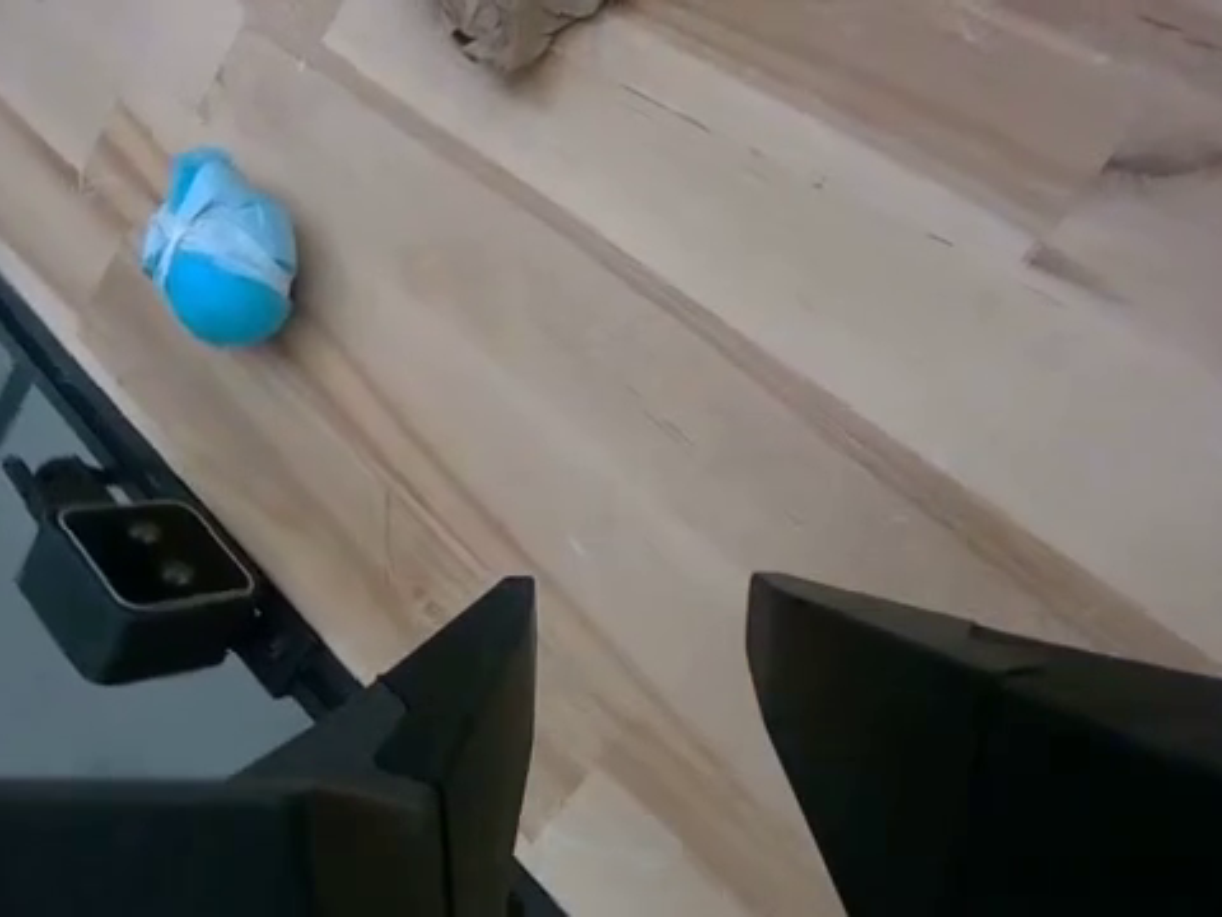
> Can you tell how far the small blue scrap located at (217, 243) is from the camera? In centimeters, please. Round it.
The camera is 23cm from the small blue scrap located at (217, 243).
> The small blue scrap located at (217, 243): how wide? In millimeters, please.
About 45mm, judging by the image.
